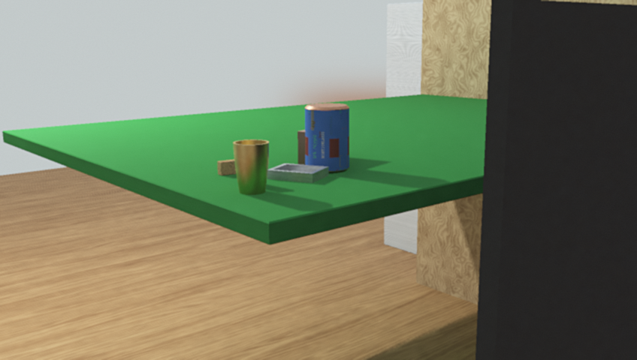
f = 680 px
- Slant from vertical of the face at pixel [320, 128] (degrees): 0°
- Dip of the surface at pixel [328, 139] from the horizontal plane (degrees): 90°
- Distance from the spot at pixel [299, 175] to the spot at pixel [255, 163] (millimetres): 116 millimeters
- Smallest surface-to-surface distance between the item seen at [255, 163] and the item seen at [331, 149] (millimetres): 137 millimeters
